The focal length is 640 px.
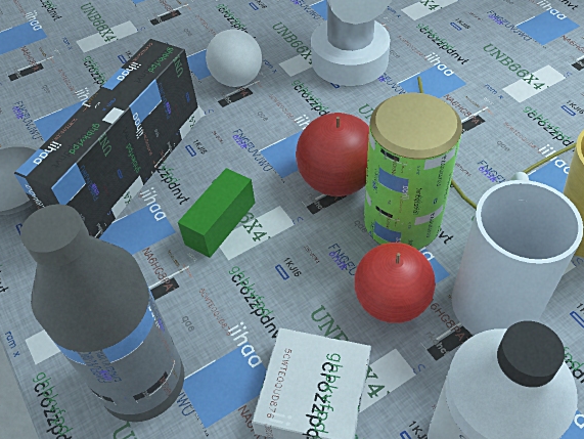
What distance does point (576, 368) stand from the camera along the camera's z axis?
46.0cm

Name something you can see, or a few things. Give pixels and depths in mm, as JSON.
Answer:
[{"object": "bottle", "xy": [101, 315], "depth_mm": 348}, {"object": "mug", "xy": [504, 275], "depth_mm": 409}, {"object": "box", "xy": [116, 138], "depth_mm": 528}, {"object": "can", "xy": [409, 168], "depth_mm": 444}]

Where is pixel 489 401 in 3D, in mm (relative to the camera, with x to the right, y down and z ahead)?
(102, 94, 327)

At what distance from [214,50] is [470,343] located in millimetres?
400

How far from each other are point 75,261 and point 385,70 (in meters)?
0.430

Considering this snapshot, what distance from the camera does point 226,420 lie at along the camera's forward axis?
0.453 m

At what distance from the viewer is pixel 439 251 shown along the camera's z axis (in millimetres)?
529

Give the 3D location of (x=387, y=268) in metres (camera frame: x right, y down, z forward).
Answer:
(0.069, 0.035, 0.456)

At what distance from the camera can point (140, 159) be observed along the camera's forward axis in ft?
1.869

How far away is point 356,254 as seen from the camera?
1.744 ft

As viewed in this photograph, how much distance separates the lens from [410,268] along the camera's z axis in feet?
1.495

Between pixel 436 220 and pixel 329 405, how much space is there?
0.563ft

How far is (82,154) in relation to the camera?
49.9 cm

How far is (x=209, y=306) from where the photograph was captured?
50.9 cm
